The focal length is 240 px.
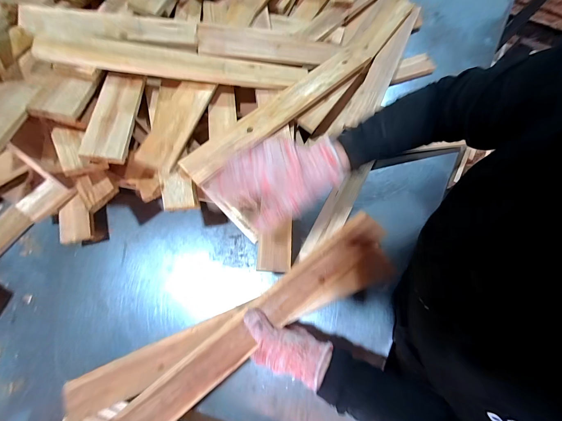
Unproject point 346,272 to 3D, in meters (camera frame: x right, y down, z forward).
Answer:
(0.105, 0.100, 0.395)

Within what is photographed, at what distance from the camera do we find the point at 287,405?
0.456 m

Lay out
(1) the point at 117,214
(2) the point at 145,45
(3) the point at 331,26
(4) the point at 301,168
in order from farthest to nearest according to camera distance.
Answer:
1. (3) the point at 331,26
2. (1) the point at 117,214
3. (2) the point at 145,45
4. (4) the point at 301,168

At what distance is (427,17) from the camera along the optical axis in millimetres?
783

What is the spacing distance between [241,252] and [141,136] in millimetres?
318

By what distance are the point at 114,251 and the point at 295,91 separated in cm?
53.5

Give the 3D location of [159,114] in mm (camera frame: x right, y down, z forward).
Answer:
(-225, -177, 452)

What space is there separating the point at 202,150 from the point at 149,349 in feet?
1.144

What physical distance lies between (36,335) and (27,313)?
5.0 cm

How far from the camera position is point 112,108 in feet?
1.393

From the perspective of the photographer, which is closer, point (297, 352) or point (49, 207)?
point (297, 352)

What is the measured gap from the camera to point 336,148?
0.335m

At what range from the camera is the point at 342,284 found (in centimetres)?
39.2

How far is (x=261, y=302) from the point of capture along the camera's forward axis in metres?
0.392

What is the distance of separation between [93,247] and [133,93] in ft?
1.146

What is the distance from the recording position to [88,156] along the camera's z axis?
375mm

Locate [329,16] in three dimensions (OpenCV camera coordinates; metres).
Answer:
(0.130, -0.526, 0.664)

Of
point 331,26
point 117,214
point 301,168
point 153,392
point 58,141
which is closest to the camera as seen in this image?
point 301,168

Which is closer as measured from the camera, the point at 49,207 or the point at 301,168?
the point at 301,168

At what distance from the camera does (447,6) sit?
0.800 meters

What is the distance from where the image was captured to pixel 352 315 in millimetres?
520

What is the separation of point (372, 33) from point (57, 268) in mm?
933
